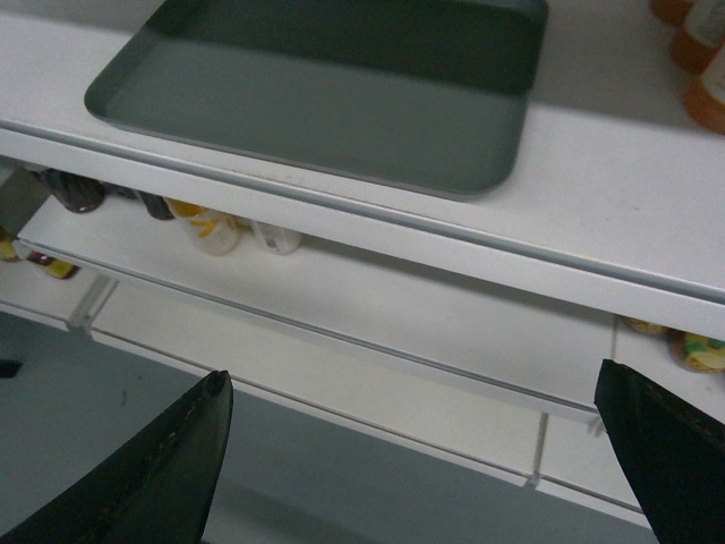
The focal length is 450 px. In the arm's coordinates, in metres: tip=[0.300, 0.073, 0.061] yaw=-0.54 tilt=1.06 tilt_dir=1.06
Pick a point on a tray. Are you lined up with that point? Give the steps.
Tray: pixel (330, 85)
Spot straight below the gripper: (401, 475)
Gap right in the picture ≈ -0.054 m
Gap up in the picture ≈ 0.299 m
Picture right, in the arm's axes = (cos(yaw), sin(yaw)) = (cos(-0.54), sin(-0.54)) = (0.858, -0.514)
Picture up, in the arm's axes = (-sin(yaw), cos(yaw)) = (0.514, 0.858)
Move = gap right × picture right + gap up × picture up = -0.054 × (0.858, -0.514) + 0.299 × (0.514, 0.858) = (0.107, 0.284) m
Goal = tip + move = (0.300, 0.073) + (0.107, 0.284) = (0.407, 0.357) m
Length of the move = √(0.107² + 0.284²) = 0.303 m
Lined up (within 0.02 m)? 0.303 ≥ 0.02, so no
